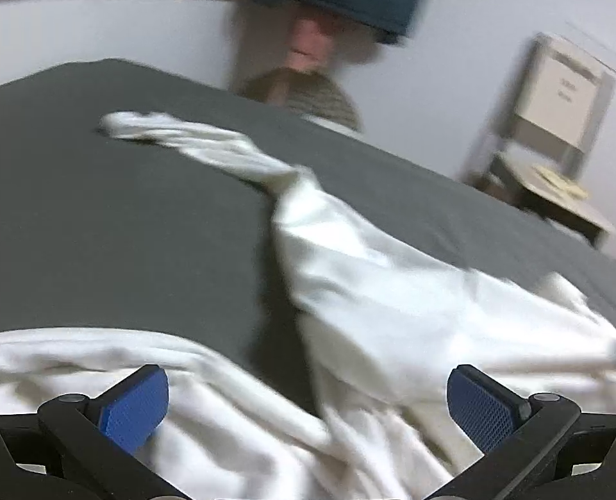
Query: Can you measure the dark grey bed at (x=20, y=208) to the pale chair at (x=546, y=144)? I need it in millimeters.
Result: 2024mm.
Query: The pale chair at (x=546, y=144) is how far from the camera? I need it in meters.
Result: 1.868m.
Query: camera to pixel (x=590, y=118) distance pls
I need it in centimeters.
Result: 178.4cm.
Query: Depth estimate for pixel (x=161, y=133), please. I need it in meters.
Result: 0.464m.
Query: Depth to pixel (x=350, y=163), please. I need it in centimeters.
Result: 64.4cm.
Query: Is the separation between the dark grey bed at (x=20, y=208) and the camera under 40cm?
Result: Yes.
